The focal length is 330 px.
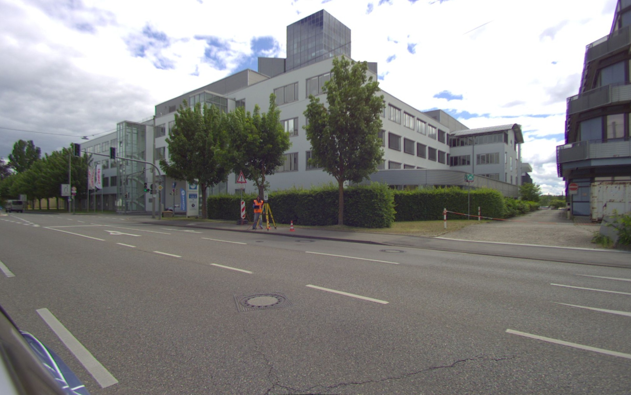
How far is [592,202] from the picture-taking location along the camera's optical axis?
2420 centimetres

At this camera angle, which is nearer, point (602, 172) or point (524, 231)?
point (524, 231)

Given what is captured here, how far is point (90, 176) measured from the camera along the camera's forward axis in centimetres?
5691

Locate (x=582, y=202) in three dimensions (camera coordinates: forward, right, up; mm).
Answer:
(25079, 20802, -425)

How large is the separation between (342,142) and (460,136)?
5441cm

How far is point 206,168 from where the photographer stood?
86.2ft

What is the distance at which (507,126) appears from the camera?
58.9 meters

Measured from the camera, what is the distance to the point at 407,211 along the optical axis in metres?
24.1

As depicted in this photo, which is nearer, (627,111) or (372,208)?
(372,208)

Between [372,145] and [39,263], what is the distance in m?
12.9

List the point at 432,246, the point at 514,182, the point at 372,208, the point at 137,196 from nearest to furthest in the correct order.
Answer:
the point at 432,246, the point at 372,208, the point at 137,196, the point at 514,182

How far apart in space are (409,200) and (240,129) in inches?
510

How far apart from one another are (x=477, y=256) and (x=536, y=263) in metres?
1.45

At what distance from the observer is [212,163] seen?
82.7ft

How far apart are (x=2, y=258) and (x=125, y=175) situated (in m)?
48.7

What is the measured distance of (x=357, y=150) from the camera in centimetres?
1558

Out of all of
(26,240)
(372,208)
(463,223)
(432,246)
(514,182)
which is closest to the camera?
(432,246)

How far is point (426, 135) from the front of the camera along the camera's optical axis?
5292cm

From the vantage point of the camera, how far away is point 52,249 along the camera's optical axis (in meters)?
10.3

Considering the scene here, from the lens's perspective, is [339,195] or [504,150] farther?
[504,150]

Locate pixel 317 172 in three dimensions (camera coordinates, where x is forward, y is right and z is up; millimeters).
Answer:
(32882, 702, 2316)

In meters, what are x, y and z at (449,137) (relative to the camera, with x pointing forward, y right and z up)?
(64.76, 27.40, 11.21)

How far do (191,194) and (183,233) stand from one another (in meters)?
17.6
